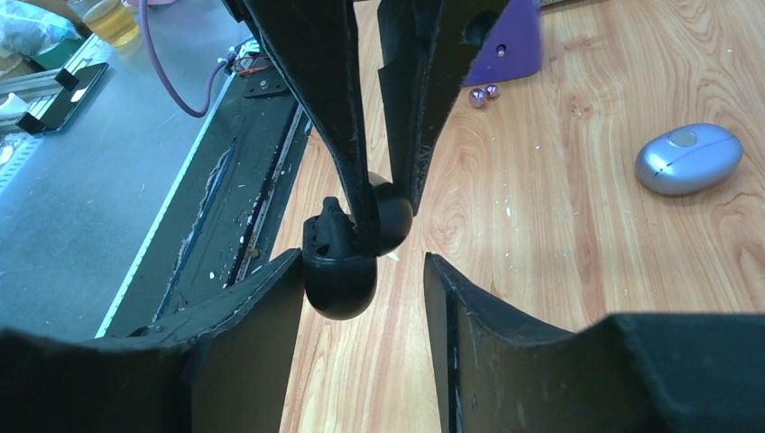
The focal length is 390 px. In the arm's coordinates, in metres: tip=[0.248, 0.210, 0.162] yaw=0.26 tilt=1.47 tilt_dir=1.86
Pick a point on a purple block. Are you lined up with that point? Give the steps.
Purple block: pixel (519, 45)
Spot straight below the gripper: (427, 356)
Offset right in the image ~ 0.112 m
Offset up in the image ~ 0.266 m
Image right, in the arm's axes = (cos(yaw), sin(yaw)) = (cos(0.26), sin(0.26)) = (0.966, 0.257)
Image up, in the arm's axes = (-sin(yaw), cos(yaw)) = (-0.257, 0.966)
Move = offset right * image right + offset up * image up = 0.112 * (0.966, 0.257) + 0.266 * (-0.257, 0.966) = (0.040, 0.286) m
Goal = tip + move = (0.248, 0.210) + (0.040, 0.286) = (0.288, 0.496) m
Length of the move = sqrt(0.040**2 + 0.286**2) = 0.289 m
Lined up (within 0.02 m)? 0.289 >= 0.02, so no
